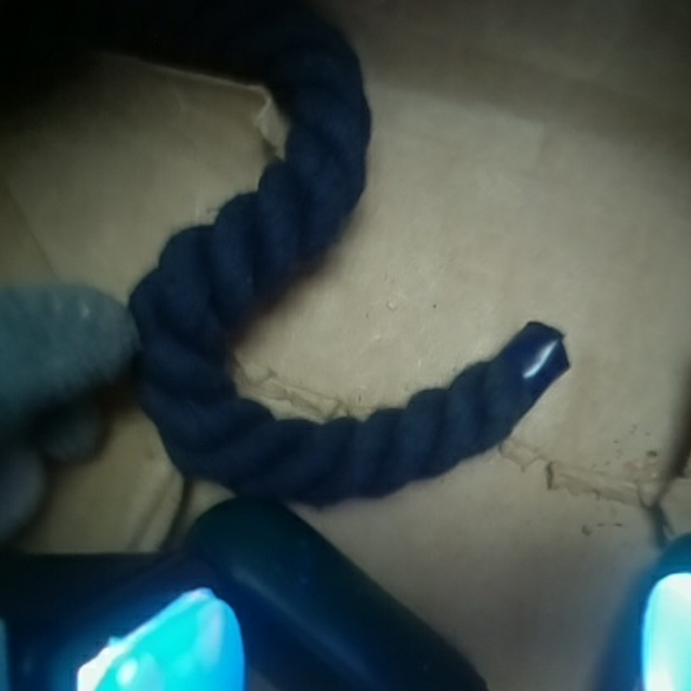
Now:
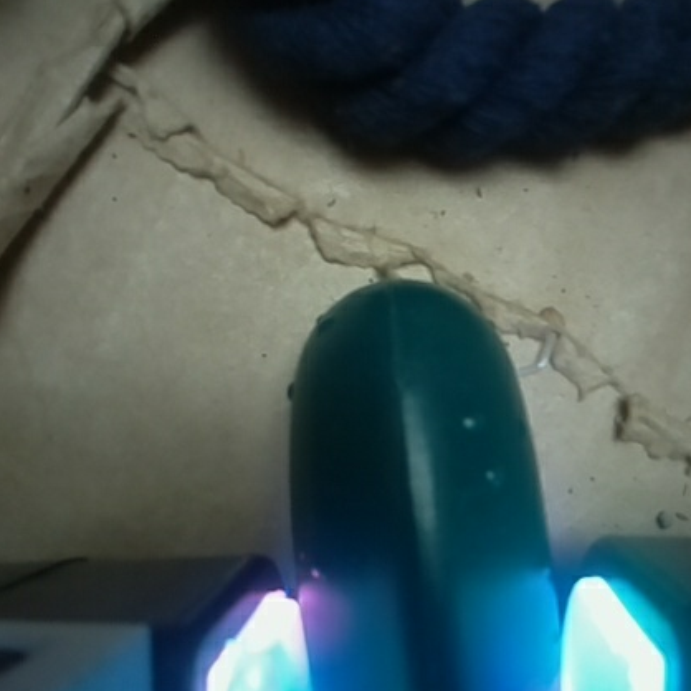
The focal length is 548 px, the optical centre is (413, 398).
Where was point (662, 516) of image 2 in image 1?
[585, 527]
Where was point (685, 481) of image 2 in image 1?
[597, 504]
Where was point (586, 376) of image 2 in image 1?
[523, 457]
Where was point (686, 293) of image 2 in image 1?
[577, 392]
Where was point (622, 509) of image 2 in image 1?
[560, 527]
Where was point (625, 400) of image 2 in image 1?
[549, 466]
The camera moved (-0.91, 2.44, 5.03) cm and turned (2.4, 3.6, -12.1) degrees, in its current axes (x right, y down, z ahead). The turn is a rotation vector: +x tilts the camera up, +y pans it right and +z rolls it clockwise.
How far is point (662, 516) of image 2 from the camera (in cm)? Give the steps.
In image 1: (585, 527)
Lens distortion: small
Corrected for the turn = (585, 527) rotated by (-2.4, -3.6, 12.1) degrees = (517, 579)
Parallax in x = 517 - 662 = -145 px
Pixels from centre = 517 - 413 = 104 px
Depth = (focal length × move right - pixels from centre × move ahead) / parallax = (548 × (-0.91) - 104 × 5.03) / (-145) = (-498.68 - 523.12) / (-145) = -1021.8 / (-145) = 7.0 cm
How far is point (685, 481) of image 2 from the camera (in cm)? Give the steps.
In image 1: (597, 504)
Lens distortion: small
Corrected for the turn = (597, 504) rotated by (-2.4, -3.6, 12.1) degrees = (533, 558)
Parallax in x = 533 - 685 = -152 px
Pixels from centre = 533 - 413 = 120 px
Depth = (focal length × move right - pixels from centre × move ahead) / parallax = (548 × (-0.91) - 120 × 5.03) / (-152) = (-498.68 - 603.6) / (-152) = -1102.28 / (-152) = 7.3 cm
